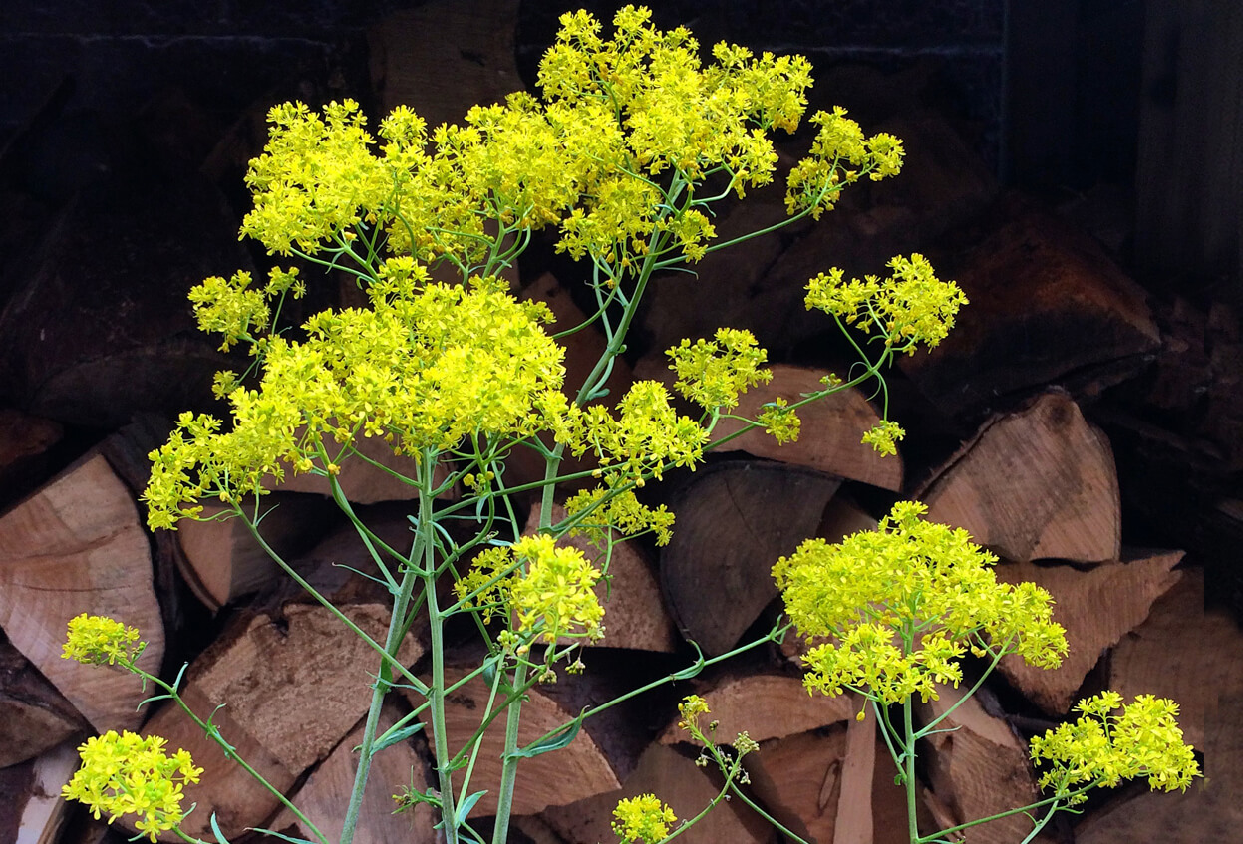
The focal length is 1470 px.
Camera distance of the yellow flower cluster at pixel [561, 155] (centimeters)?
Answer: 69.4 centimeters
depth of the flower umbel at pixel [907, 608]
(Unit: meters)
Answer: 0.717 meters
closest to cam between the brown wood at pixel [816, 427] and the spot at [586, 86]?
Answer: The spot at [586, 86]
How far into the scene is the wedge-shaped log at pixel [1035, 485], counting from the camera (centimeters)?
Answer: 90.8 centimeters
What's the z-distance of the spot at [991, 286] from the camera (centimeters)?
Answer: 91.2 centimeters
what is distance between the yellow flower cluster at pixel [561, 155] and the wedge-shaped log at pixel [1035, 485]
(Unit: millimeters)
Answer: 392 millimeters
